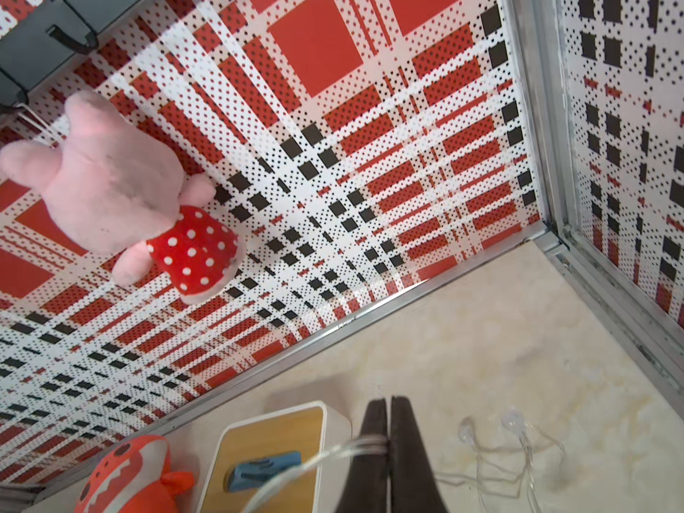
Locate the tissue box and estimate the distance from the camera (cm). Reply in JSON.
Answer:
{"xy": [275, 432], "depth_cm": 41.8}

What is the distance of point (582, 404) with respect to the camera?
0.942ft

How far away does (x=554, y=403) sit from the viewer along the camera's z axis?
0.302 metres

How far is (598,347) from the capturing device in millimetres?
305

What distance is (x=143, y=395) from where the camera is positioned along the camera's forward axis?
686 millimetres

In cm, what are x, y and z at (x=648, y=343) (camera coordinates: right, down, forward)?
(33.2, 8.8, 29.4)

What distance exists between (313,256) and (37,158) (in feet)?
1.014

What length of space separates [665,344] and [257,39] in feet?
1.702

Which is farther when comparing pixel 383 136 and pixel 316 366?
pixel 316 366

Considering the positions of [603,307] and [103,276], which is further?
[103,276]

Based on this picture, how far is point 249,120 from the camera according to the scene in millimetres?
367

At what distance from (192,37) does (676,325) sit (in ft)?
1.925

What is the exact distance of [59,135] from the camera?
0.363 metres

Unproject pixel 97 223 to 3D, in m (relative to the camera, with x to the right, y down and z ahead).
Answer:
(-0.214, -0.028, 0.312)

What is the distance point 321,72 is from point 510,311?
0.355 m

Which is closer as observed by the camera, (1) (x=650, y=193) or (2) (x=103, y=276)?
(1) (x=650, y=193)

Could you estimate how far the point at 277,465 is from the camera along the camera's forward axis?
0.388m

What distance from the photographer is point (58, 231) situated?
17.30 inches
